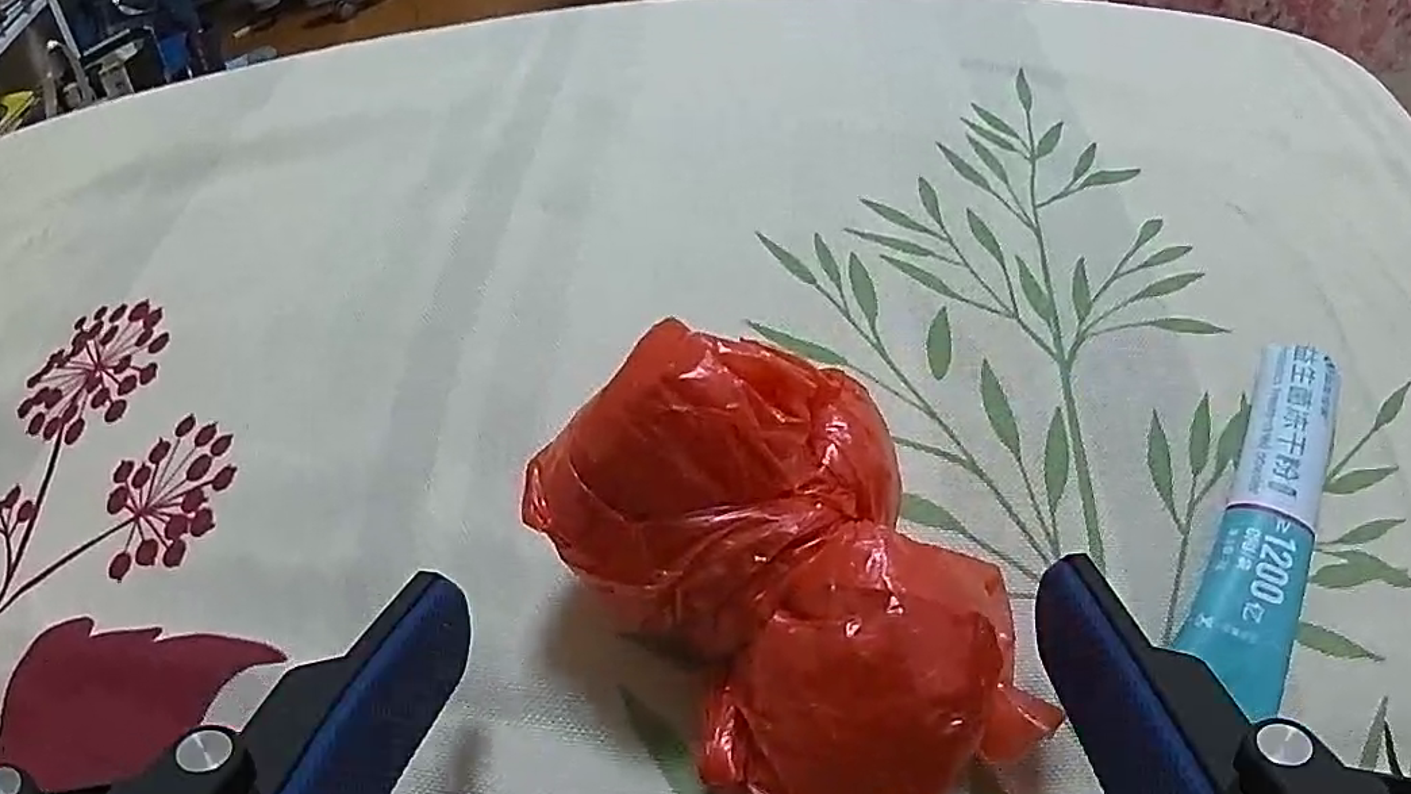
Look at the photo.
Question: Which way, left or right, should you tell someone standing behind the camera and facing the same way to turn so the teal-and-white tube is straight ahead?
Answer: right

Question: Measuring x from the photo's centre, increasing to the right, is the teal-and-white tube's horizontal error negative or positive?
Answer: positive

